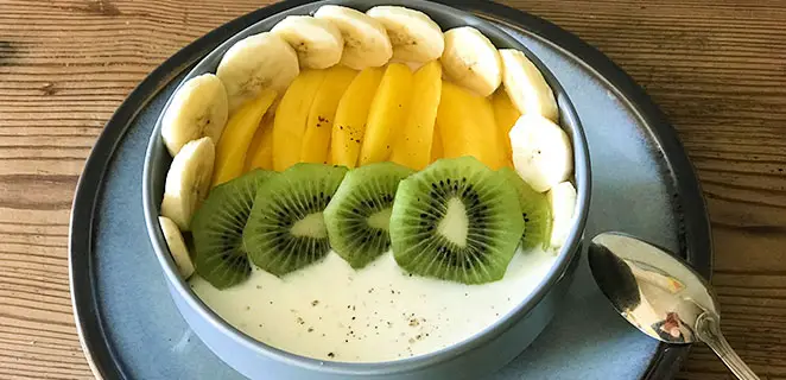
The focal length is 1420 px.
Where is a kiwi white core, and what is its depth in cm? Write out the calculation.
Position in the image: (455, 222)
Endpoints: (454, 197), (455, 244)
Size in the image = √((455 − 454)² + (244 − 197)²) = 47 px
Actual size ≈ 1.6 cm
Depth = focal length × actual size ÷ size in the image = 1420 × 1.6 ÷ 47 = 48.3 cm
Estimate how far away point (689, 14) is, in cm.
57.5
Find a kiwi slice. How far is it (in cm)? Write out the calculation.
Position in the image: (456, 222)
Endpoints: (391, 220), (523, 225)
Size in the image = √((523 − 391)² + (225 − 220)²) = 132 px
Actual size ≈ 4.4 cm
Depth = focal length × actual size ÷ size in the image = 1420 × 4.4 ÷ 132 = 47.3 cm
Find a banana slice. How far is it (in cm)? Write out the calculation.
Position in the image: (188, 181)
Endpoints: (175, 222), (203, 138)
Size in the image = √((203 − 175)² + (222 − 138)²) = 89 px
Actual size ≈ 3.0 cm
Depth = focal length × actual size ÷ size in the image = 1420 × 3.0 ÷ 89 = 47.9 cm
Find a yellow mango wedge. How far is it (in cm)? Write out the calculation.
Position in the image: (419, 119)
Endpoints: (409, 166), (433, 61)
Size in the image = √((433 − 409)² + (166 − 61)²) = 108 px
Actual size ≈ 3.8 cm
Depth = focal length × actual size ÷ size in the image = 1420 × 3.8 ÷ 108 = 50.0 cm
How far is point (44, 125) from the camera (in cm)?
55.5
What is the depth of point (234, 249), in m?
0.479
